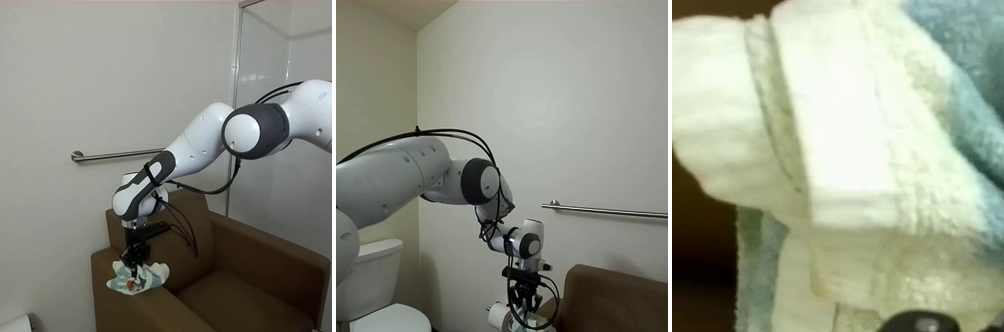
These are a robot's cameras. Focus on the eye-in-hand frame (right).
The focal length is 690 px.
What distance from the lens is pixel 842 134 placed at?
153 millimetres

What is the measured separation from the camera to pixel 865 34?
160 millimetres

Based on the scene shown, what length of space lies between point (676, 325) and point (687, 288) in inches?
2.00

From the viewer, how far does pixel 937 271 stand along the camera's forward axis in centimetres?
15.6

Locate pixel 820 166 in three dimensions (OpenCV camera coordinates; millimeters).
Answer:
(-3, 0, 151)

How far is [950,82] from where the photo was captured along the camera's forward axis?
0.154 meters

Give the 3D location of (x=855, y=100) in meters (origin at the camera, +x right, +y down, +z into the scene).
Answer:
(0.004, -0.014, 0.155)

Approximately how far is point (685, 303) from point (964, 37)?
1.162ft

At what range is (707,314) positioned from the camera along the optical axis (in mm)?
456

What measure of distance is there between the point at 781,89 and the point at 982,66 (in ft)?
0.145

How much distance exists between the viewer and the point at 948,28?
0.157m

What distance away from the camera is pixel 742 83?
0.162 metres

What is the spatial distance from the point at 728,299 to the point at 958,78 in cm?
35.6

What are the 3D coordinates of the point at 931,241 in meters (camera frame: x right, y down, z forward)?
(0.020, 0.016, 0.152)

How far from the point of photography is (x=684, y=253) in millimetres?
491

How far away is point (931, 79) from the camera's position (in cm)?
15.5
